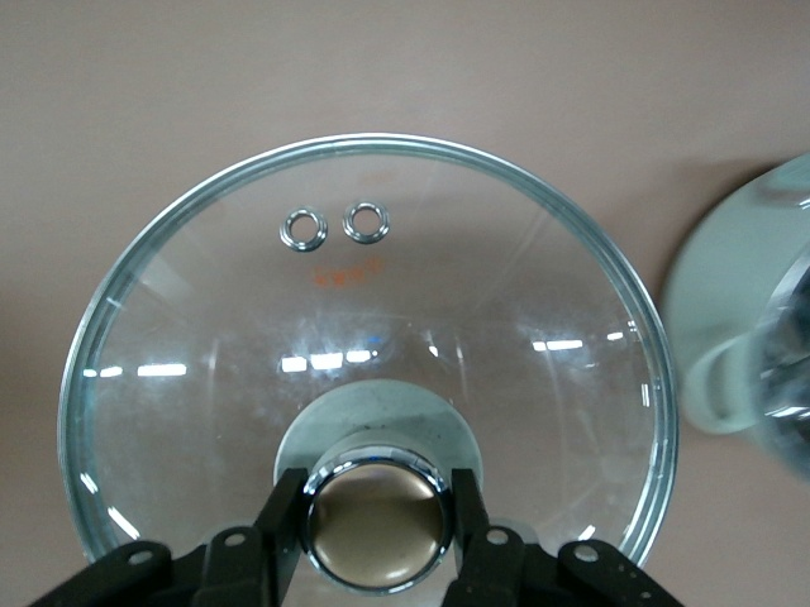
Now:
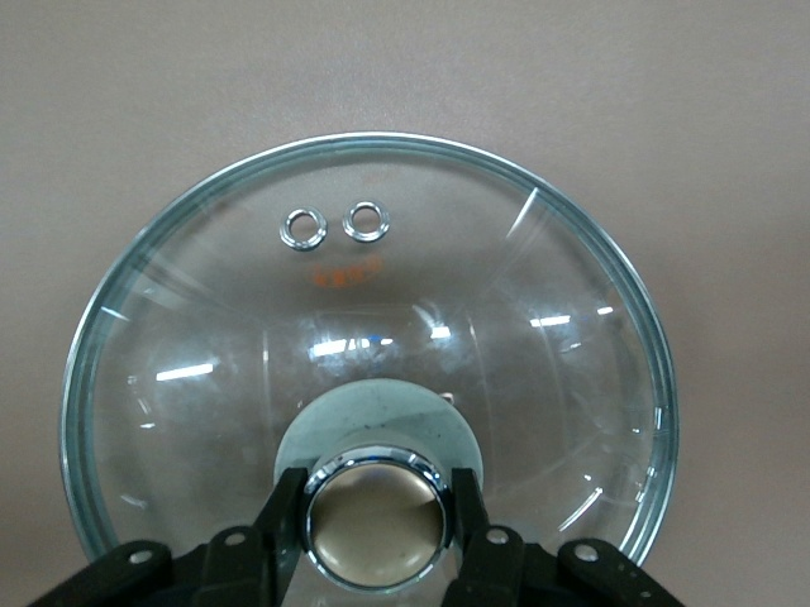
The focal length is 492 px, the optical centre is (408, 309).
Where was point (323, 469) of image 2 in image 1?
moved
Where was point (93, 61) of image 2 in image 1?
[80, 174]
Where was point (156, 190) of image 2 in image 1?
[108, 235]
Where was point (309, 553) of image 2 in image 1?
moved
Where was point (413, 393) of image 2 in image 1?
moved
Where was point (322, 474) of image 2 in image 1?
moved
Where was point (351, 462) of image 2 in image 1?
moved
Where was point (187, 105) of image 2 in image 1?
[124, 197]
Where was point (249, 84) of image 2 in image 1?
[153, 189]
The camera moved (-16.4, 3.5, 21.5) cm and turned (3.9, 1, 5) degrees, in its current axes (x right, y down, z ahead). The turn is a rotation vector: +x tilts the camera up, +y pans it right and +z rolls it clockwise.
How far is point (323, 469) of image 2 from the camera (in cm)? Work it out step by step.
In image 1: it moved, so can't triangulate
Estimated depth ≈ 14.1 cm
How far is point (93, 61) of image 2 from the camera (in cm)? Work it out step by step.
In image 1: (80, 174)
Lens distortion: small
Without the rotation = (80, 174) rotated by (-3.9, -1, -5) degrees = (63, 237)
Shift in y = 237 - 61 = 176 px
Pixels from centre = 237 - 309 = -72 px
Depth = (focal length * move down - pixels from centre * move ahead) / shift = (492 * 3.5 - (-72) * 21.5) / 176 = (1722 - (-1548)) / 176 = 3270 / 176 = 18.6 cm
